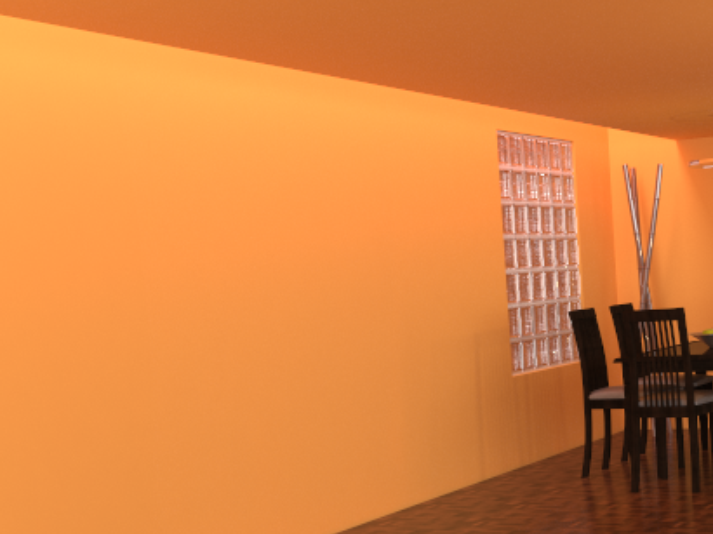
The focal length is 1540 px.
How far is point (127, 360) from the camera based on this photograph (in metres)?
5.09

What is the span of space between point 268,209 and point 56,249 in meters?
1.22

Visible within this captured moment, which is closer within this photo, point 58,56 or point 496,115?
point 58,56

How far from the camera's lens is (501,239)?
779 centimetres

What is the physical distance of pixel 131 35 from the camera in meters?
4.48

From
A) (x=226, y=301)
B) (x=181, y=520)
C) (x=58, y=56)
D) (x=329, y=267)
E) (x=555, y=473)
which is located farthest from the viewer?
(x=555, y=473)

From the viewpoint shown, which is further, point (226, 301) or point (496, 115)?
point (496, 115)

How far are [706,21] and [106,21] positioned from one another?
1.78 m

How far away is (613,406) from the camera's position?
717cm

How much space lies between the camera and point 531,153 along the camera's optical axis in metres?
8.25

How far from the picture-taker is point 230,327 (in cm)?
562

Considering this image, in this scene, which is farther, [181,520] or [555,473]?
[555,473]

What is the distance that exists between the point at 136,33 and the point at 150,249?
3.23ft

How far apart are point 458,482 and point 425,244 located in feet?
3.70

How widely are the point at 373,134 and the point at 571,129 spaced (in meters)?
2.37

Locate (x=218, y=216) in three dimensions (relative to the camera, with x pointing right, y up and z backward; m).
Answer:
(-0.48, 0.17, -5.61)

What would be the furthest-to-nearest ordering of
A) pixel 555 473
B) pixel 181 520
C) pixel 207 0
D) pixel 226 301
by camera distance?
1. pixel 555 473
2. pixel 226 301
3. pixel 181 520
4. pixel 207 0

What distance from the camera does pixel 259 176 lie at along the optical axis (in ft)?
19.2

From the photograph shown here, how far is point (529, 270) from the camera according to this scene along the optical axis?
814 centimetres

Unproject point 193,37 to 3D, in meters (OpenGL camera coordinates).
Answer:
(-0.45, 0.65, -4.56)

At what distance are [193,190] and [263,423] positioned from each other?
2.97 ft

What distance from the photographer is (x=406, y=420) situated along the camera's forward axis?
675cm

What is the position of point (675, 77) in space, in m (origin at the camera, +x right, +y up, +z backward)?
(1.25, 0.74, -6.06)
